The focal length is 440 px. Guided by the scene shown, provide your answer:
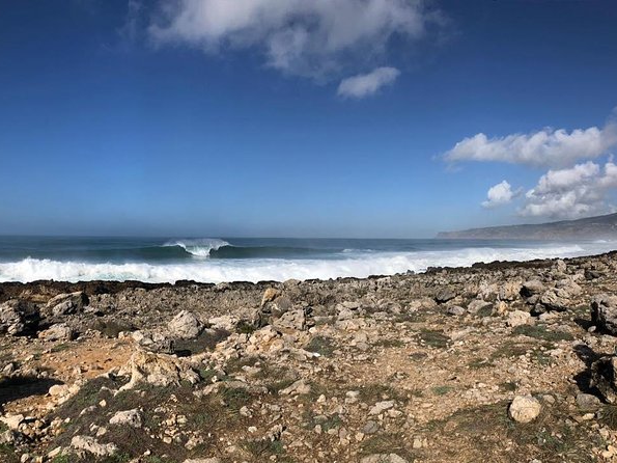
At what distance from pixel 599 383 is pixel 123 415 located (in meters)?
5.80

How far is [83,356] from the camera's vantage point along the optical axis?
30.4 feet

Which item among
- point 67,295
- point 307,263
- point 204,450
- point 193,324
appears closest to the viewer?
point 204,450

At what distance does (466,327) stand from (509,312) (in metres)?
1.11

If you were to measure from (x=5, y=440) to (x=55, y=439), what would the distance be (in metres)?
0.55

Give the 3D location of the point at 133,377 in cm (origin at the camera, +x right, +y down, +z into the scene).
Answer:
(-259, 216, 649)

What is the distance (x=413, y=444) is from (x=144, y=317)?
1130cm

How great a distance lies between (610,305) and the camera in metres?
8.01

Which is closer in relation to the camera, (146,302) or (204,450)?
(204,450)

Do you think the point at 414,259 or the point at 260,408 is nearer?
the point at 260,408

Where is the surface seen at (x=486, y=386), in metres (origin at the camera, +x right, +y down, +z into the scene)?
(2.49, 2.17, 6.14)

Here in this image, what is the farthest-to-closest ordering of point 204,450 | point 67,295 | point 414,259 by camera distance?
point 414,259
point 67,295
point 204,450

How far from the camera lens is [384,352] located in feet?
27.0

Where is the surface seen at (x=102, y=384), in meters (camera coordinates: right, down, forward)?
(-3.06, 2.27, 6.51)

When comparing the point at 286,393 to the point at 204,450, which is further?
the point at 286,393

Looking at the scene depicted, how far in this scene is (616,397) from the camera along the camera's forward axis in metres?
5.07

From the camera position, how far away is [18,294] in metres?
20.1

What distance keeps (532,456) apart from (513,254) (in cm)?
5656

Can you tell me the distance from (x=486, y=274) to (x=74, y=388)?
2087 cm

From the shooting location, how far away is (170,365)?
6878mm

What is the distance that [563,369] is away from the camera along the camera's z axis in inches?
251

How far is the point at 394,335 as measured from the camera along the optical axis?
9.30m

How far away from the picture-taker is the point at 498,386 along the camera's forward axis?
6.11m
